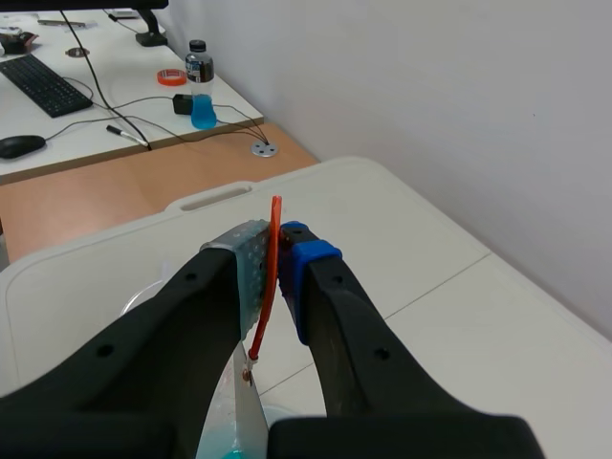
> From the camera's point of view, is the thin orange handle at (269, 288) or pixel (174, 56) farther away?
Pixel (174, 56).
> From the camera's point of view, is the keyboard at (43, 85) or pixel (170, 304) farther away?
The keyboard at (43, 85).
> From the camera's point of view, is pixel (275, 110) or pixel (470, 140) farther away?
Pixel (275, 110).
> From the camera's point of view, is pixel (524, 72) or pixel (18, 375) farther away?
Pixel (524, 72).
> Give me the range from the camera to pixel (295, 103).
Approximately 99.9 cm.
